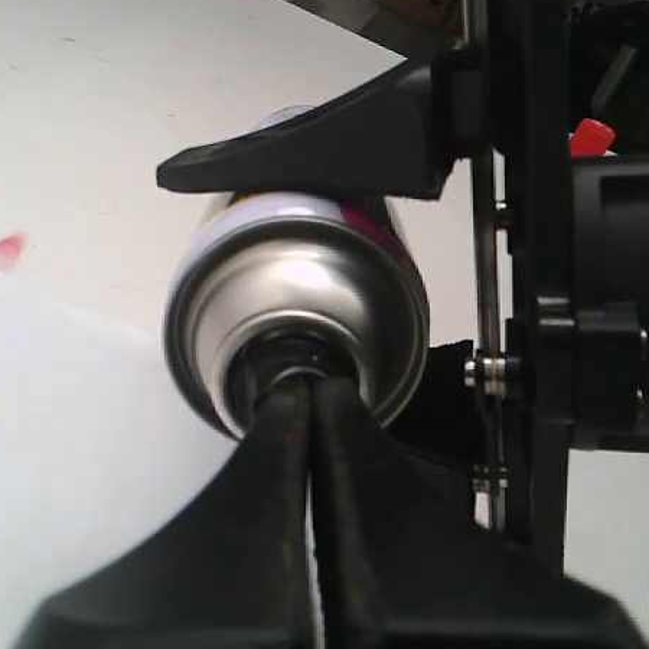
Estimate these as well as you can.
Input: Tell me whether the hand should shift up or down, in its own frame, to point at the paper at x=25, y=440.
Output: It's down in the gripper's frame.
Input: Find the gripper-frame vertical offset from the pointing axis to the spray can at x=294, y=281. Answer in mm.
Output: You'd move 22 mm up.
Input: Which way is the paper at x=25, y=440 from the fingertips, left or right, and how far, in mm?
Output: Just about 107 mm to the left.
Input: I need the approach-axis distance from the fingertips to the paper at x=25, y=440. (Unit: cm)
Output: Looks like 13.1 cm.
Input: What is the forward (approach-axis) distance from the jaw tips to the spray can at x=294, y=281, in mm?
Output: Around 26 mm forward.
